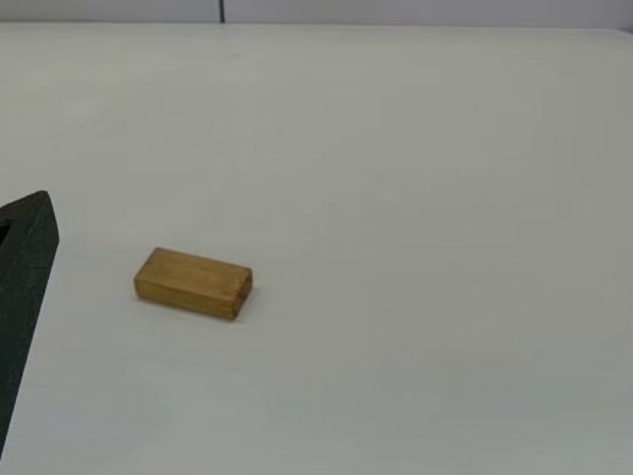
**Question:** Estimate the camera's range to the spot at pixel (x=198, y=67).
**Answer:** 62.0 cm

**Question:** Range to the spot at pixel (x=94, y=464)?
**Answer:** 32.8 cm

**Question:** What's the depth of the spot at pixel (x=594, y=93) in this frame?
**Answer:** 59.8 cm

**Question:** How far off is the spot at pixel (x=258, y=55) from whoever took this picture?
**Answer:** 64.2 cm

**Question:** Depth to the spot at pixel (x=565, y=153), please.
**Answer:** 53.1 cm

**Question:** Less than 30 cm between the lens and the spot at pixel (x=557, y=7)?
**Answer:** no

